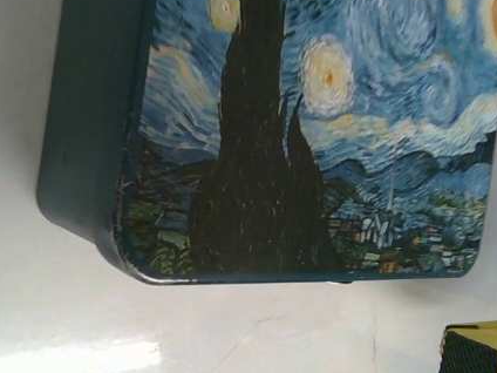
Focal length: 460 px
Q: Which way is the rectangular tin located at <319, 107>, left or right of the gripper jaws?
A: Right, no doubt.
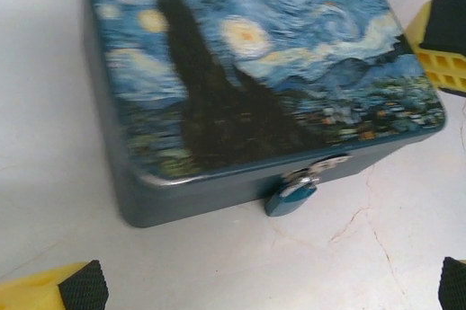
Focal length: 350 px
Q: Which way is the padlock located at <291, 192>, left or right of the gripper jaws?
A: Right, no doubt.
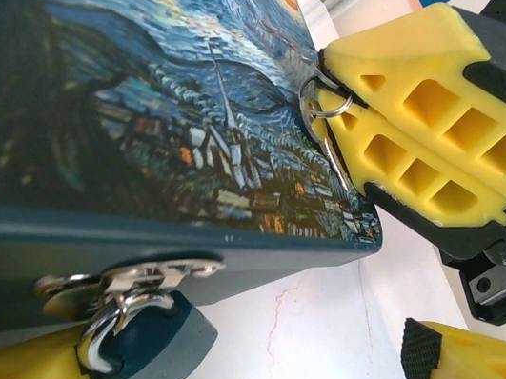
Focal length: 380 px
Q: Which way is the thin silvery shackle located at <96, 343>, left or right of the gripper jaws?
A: Left, no doubt.
